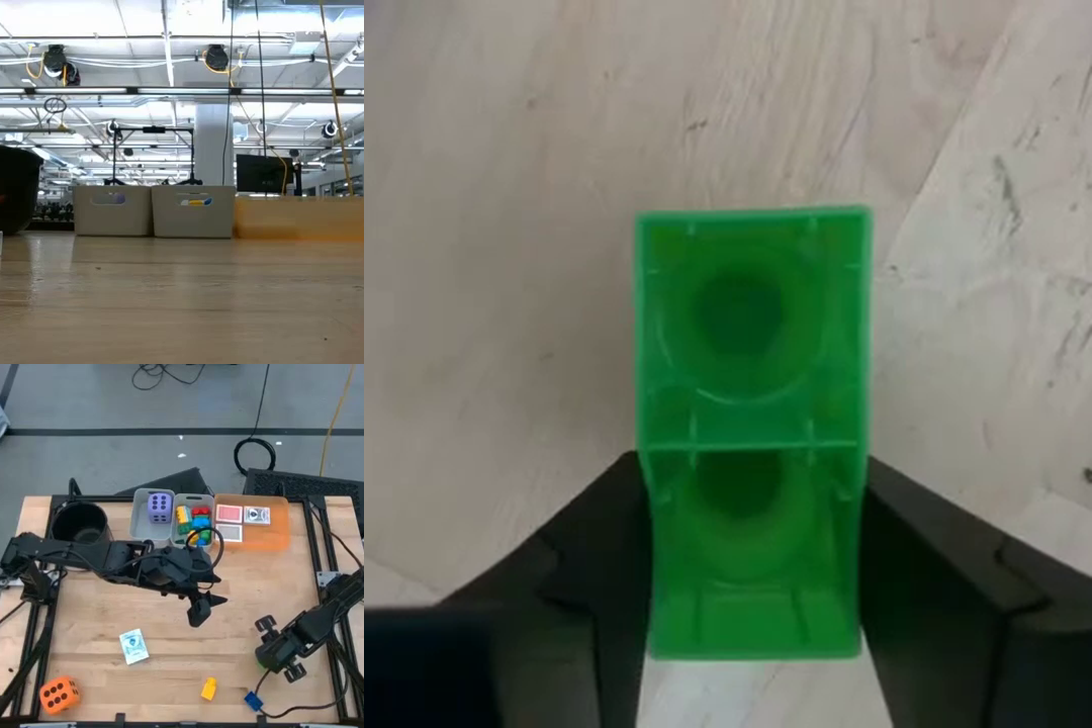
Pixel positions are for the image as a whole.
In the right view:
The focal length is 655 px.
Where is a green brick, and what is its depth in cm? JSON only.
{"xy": [749, 423], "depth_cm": 9.2}
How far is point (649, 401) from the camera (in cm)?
9.3
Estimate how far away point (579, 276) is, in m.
0.124
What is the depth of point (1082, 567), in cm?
12.7
